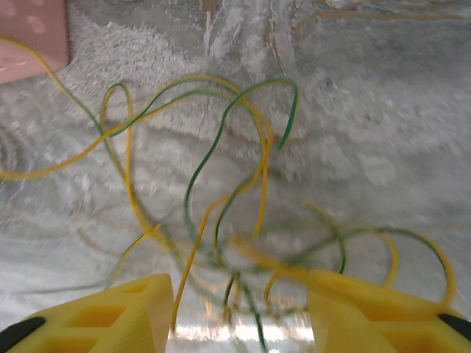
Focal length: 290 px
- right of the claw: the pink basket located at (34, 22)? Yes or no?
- No.
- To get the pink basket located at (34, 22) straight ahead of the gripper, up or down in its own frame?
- Shift up.
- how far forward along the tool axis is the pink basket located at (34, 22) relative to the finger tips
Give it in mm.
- The pink basket located at (34, 22): 92 mm.
